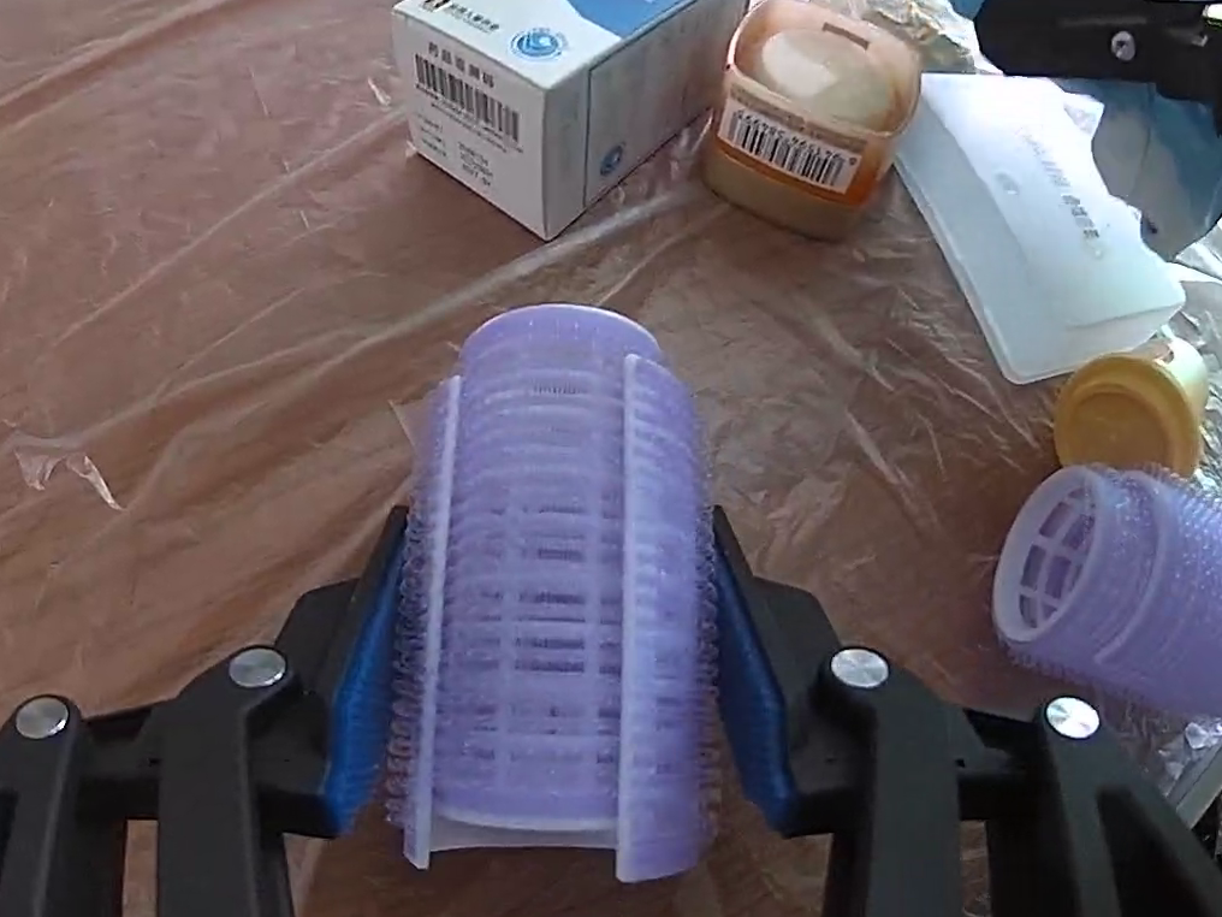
Is a gripper opening of 2 cm too small to fit around the large purple hair roller located at column 558, row 569?
A. No
B. Yes
-> B
Which way, left or right, should the small yellow bottle located at column 1131, row 407 be dragged across the image to reach the large purple hair roller located at column 558, row 569?
A. left
B. right
-> A
The large purple hair roller located at column 558, row 569 is the target. Which way does the white flat pack located at column 1037, row 218 have to move in the image to reach it, right or left?
A. left
B. right
-> A
Looking at this image, is the barcode located at column 792, row 147 placed to the right or the left of the white flat pack located at column 1037, row 218?
A. left
B. right
-> A
